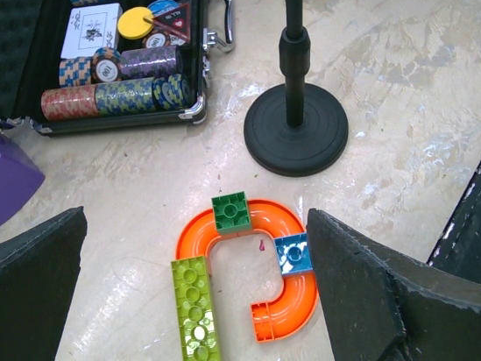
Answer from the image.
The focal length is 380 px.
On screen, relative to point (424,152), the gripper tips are lower.
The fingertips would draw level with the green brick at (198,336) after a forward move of 1.5 cm.
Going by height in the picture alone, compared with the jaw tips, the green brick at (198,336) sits lower.
